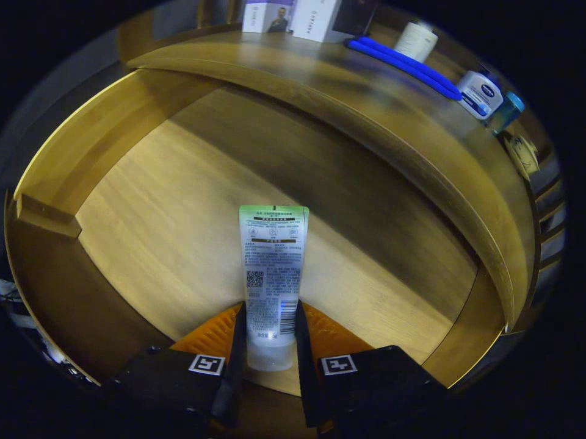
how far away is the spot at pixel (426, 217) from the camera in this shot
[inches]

7.8in

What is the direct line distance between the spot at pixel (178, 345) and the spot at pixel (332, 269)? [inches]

5.3in

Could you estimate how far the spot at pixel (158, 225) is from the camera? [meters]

0.153m

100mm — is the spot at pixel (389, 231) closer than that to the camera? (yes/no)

no

